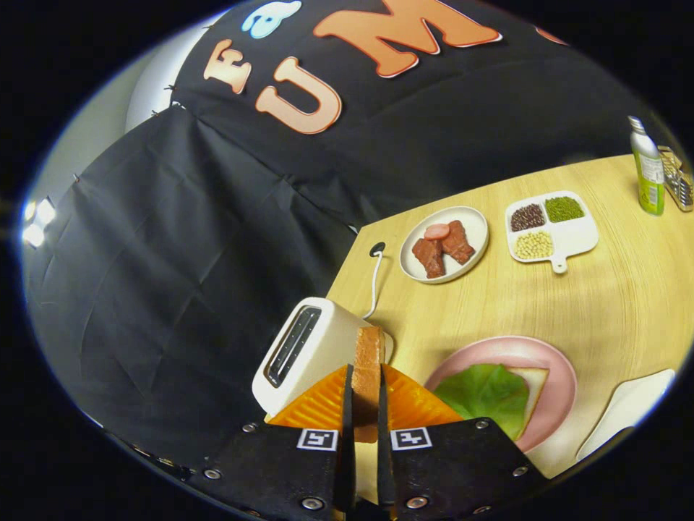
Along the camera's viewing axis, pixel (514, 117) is thirty-five centimetres out.
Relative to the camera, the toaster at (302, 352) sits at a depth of twenty-eight centimetres.
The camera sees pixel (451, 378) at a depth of twenty-five centimetres.
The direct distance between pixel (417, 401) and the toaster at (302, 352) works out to twenty-two centimetres.
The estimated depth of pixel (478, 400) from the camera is twenty centimetres.
